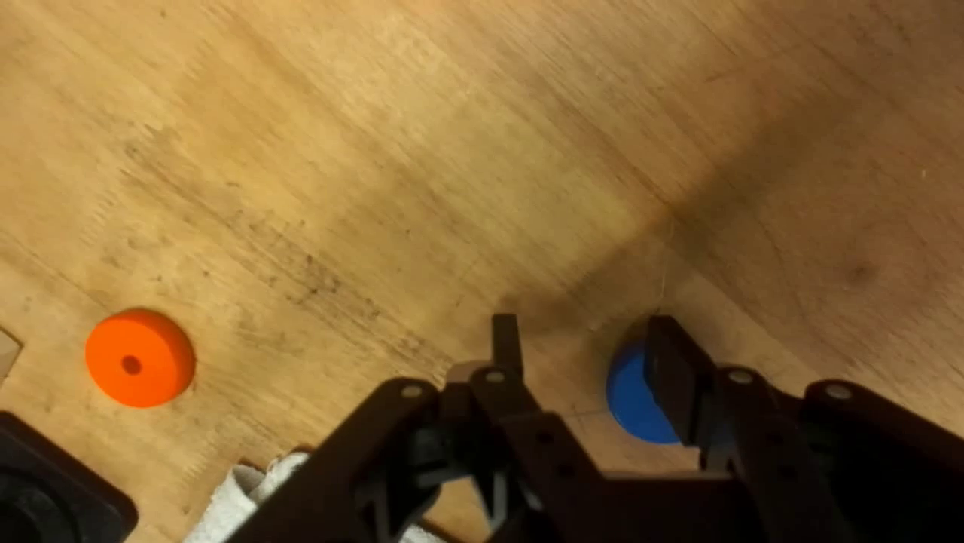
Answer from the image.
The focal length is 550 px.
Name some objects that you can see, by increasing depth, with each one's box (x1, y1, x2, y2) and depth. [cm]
1. blue round disc: [606, 346, 679, 444]; 18.2 cm
2. orange round disc: [85, 308, 195, 407]; 20.0 cm
3. white cloth: [184, 452, 444, 543]; 21.5 cm

